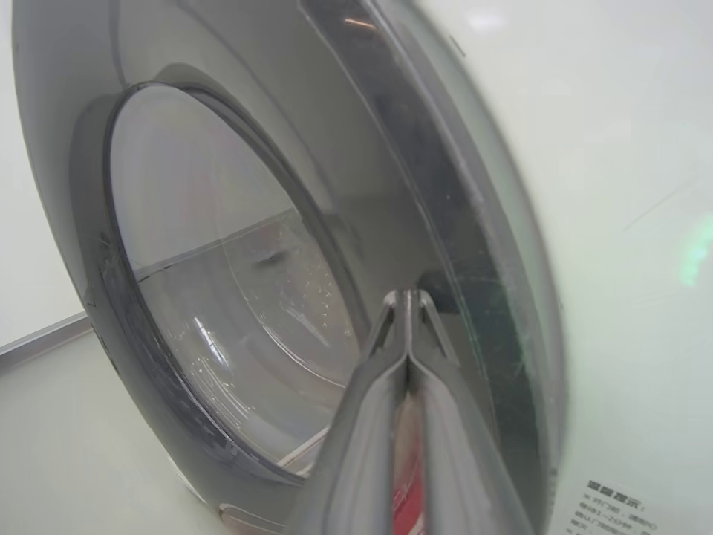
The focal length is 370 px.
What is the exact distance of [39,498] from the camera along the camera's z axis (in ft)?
1.918

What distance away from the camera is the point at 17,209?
2.683 feet

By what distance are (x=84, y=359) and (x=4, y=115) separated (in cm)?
54.9

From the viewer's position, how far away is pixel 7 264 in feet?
2.721

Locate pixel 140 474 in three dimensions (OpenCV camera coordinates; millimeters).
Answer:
(-372, 354, 619)

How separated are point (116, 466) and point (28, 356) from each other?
1.672 ft

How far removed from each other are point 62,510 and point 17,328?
499mm

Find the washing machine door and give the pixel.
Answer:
(215, 297)

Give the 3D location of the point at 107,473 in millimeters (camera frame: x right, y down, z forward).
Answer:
(-429, 354, 623)

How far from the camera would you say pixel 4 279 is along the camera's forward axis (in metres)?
0.830

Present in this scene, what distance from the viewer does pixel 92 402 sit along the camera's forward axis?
0.783 metres

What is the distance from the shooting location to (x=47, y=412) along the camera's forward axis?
0.766 m

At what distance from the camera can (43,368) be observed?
0.898m

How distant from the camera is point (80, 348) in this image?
3.170 feet
